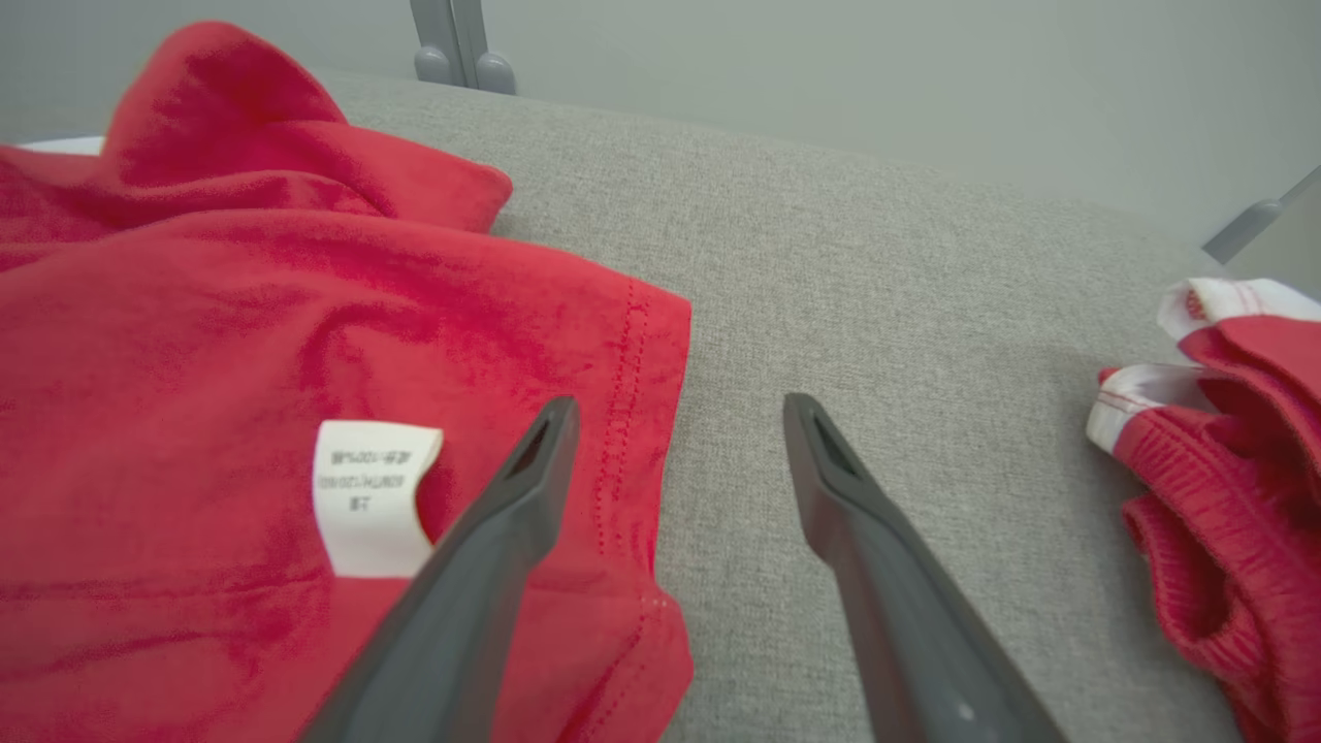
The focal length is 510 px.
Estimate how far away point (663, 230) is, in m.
0.207
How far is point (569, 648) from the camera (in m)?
0.095
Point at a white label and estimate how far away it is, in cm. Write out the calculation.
Location: (374, 457)
Edges: (365, 577), (380, 421)
Size in pixels = √((380 − 365)² + (577 − 421)²) = 157 px
Actual size ≈ 3.0 cm
Depth = focal length × actual size ÷ size in pixels = 510 × 3.0 ÷ 157 = 9.7 cm
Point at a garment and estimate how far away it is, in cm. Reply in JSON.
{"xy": [1209, 426], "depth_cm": 13.1}
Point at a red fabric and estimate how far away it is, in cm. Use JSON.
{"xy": [263, 287], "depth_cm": 10.1}
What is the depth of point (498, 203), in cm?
17.3
